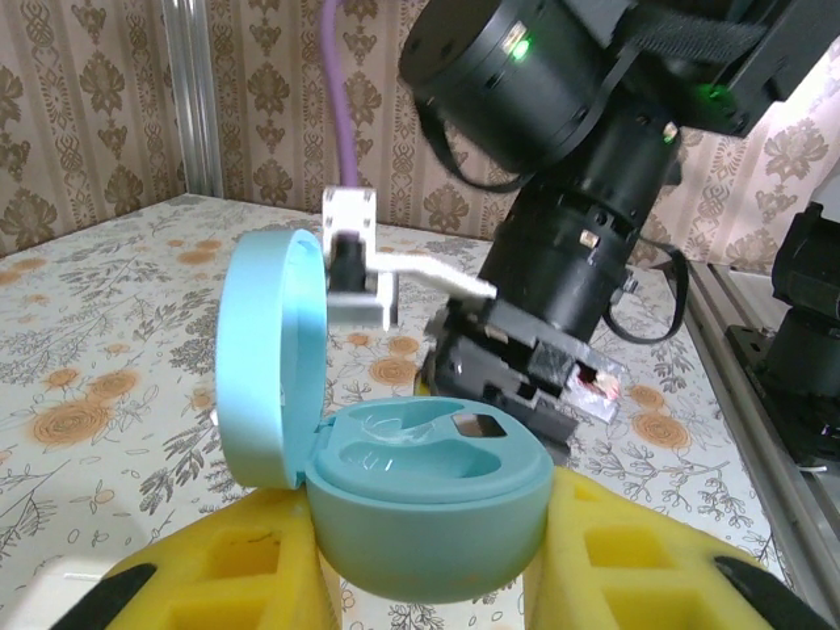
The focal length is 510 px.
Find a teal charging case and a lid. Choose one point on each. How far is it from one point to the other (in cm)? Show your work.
Teal charging case: at (429, 488), depth ≈ 6.8 cm
Lid: at (272, 311), depth ≈ 6.9 cm
Offset across the image ≈ 3.2 cm
Depth offset = 6.9 − 6.8 = 0.1 cm
Straight-line distance = √(offset across the image² + depth offset²) = √(3.2² + 0.1²) = 3.2 cm
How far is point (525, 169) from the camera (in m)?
0.20
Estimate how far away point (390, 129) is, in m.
0.73
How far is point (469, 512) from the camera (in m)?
0.07
